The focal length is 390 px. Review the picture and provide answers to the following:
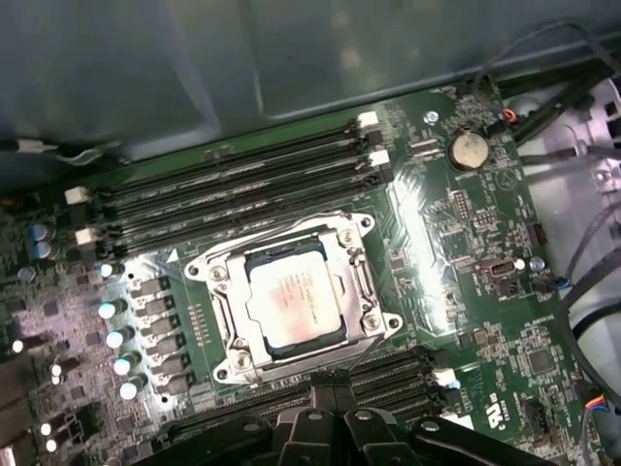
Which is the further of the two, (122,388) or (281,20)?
(122,388)

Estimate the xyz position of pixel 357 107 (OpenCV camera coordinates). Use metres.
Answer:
(0.027, -0.071, 0.210)

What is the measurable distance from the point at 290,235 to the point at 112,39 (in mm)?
119

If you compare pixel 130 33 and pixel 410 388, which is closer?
pixel 130 33

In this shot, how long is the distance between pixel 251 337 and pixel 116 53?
13.6cm

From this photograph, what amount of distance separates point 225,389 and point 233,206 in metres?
0.095

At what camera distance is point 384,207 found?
0.209 meters

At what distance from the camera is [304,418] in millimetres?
107

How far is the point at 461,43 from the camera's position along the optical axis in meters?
0.172

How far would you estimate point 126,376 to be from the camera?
195mm

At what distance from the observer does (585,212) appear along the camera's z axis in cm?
23.2

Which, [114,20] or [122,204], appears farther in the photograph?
[122,204]

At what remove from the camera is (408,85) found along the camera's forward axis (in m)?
0.206

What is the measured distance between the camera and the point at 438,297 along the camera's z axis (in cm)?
20.9

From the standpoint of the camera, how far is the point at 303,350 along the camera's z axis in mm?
200

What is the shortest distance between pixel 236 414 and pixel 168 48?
16.9 cm

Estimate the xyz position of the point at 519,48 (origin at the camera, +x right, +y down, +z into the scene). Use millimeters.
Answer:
(109, -98, 197)
